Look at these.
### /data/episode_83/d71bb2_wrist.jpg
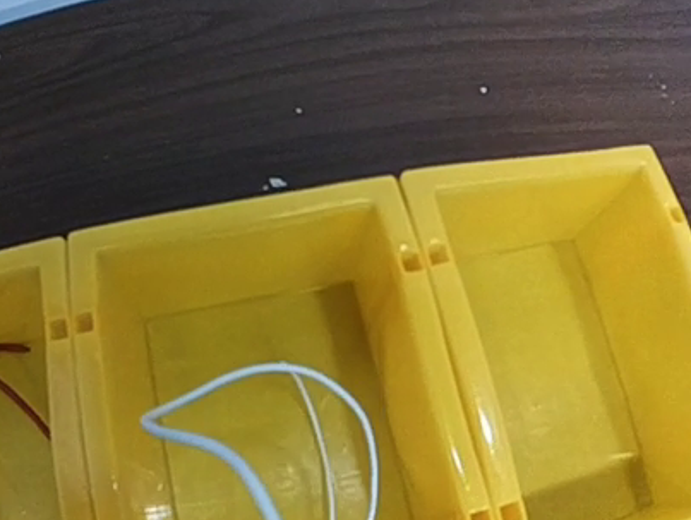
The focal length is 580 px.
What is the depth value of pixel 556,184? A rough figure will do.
22 centimeters
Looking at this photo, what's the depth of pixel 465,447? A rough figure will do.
17 centimeters
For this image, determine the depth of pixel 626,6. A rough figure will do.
39 centimeters
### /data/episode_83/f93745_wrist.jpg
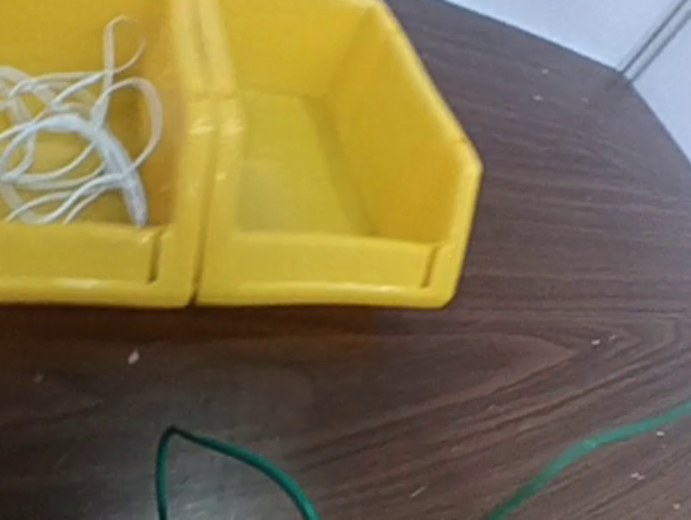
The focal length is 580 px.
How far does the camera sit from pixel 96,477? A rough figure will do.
18 centimeters
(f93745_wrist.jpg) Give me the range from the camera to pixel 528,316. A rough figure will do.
33 centimeters
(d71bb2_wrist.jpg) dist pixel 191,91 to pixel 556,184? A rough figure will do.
20 centimeters
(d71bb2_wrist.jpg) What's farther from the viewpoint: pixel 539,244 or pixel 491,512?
pixel 539,244
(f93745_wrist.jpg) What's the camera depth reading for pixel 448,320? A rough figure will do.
30 centimeters
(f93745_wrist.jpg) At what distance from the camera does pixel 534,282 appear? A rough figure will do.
36 centimeters
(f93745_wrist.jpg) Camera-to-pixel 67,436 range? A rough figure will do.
18 centimeters
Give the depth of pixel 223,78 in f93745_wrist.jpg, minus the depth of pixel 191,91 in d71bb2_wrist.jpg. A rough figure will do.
-10 centimeters
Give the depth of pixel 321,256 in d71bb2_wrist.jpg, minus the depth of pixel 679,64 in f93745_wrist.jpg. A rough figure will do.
-53 centimeters
